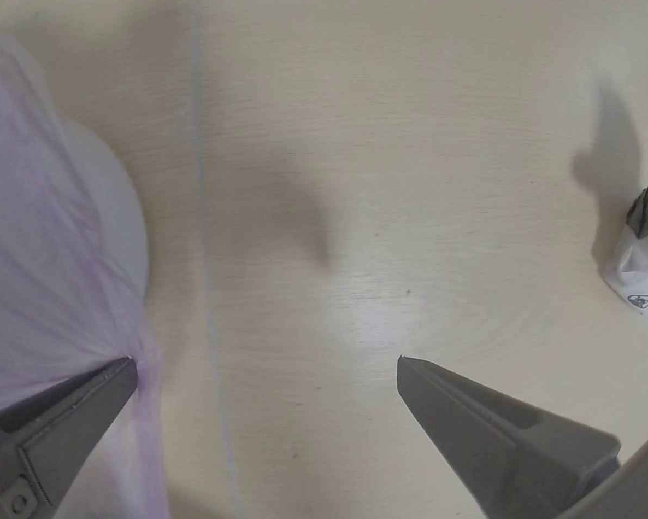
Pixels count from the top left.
### Distance from camera: which is greater, the spot at <434, 45> or the spot at <295, 468>?
The spot at <295, 468>

### What is the depth value of the spot at <246, 326>? A rough figure will do.
7 in

### I'd like the distance from the camera to the spot at <521, 194>. A rough figure will do.
7 in

### Could you estimate how far the spot at <318, 378> is from the camera? A rough figure will do.
7 in

### Determine the distance from the spot at <441, 21> to the spot at <272, 269>. A rough figure will do.
8 in

